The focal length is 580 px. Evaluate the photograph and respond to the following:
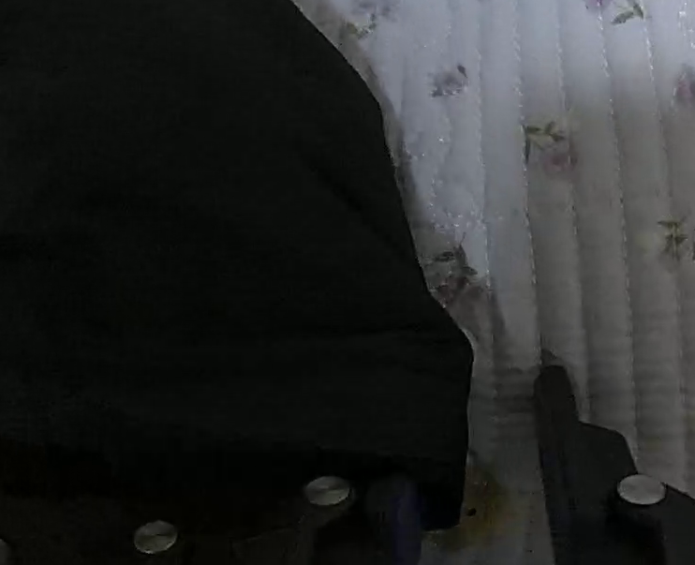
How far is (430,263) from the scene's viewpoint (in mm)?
134

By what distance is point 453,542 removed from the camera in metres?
0.123

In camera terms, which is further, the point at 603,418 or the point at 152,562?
the point at 603,418

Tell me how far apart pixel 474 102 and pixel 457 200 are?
2.4 centimetres

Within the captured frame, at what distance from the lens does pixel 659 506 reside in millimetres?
68

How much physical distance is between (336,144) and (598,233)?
60 millimetres

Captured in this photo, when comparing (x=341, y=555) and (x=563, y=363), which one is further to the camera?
(x=563, y=363)

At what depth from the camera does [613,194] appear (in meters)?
0.110

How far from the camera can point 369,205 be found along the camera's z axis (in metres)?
0.127

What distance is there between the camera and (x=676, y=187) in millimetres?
102

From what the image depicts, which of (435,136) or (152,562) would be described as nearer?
(152,562)

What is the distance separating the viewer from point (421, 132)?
5.43 inches

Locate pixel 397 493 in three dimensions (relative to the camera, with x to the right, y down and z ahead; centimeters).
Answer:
(0.7, 3.4, 9.0)

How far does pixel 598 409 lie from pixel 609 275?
2.8 cm

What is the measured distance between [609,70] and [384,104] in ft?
0.190

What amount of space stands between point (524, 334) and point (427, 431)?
0.100 ft

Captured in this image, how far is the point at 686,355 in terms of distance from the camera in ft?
0.320

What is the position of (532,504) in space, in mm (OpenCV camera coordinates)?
(38, 49, 115)

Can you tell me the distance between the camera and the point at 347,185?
12.5 cm

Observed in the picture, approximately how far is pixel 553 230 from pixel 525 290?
1.4 centimetres

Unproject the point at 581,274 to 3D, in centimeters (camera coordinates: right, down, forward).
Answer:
(4.8, -0.1, 11.2)
